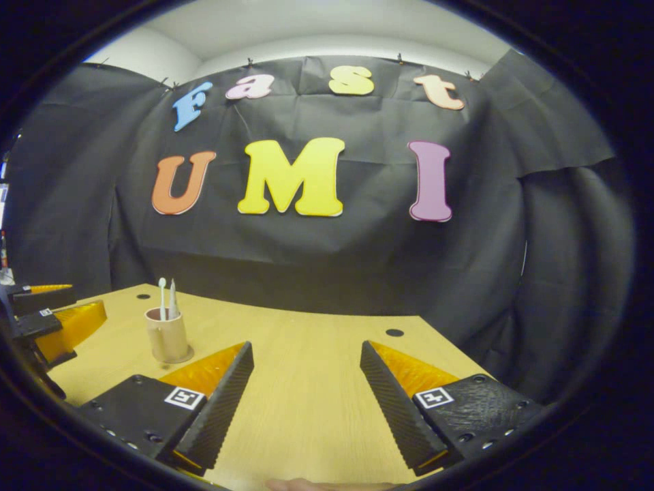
In this image, is the spot at (413,338) over 0.6 meters away from the camera? True or false?
False.
Checking: how far is the spot at (351,293) from my camera right now?
The range from the camera to the spot at (351,293) is 0.590 meters.
how far between the spot at (347,162) and the spot at (351,293)
The real-world distance between the spot at (347,162) and the spot at (351,293) is approximately 0.414 meters.
